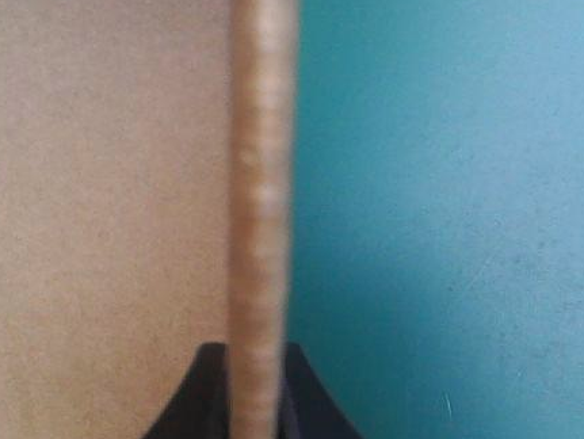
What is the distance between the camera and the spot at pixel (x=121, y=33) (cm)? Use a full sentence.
The depth of the spot at pixel (x=121, y=33) is 16.3 centimeters.
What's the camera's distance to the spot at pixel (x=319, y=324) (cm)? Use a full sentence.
The spot at pixel (x=319, y=324) is at a depth of 35.4 centimeters.
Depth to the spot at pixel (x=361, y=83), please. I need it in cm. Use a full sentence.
The spot at pixel (x=361, y=83) is at a depth of 38.0 centimeters.
